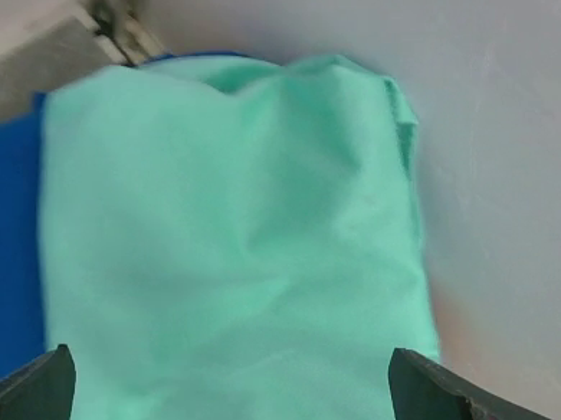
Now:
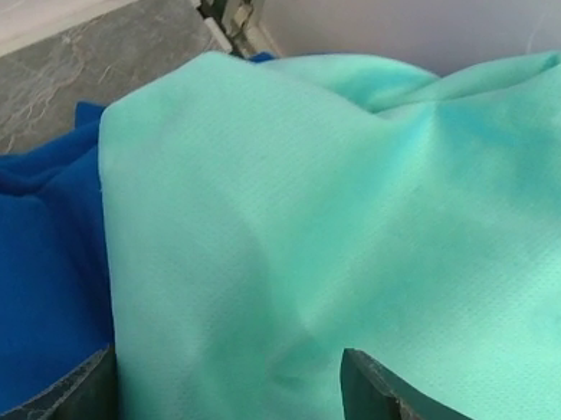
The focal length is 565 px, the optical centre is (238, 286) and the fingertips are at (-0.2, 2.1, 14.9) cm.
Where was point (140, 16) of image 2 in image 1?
[46, 44]
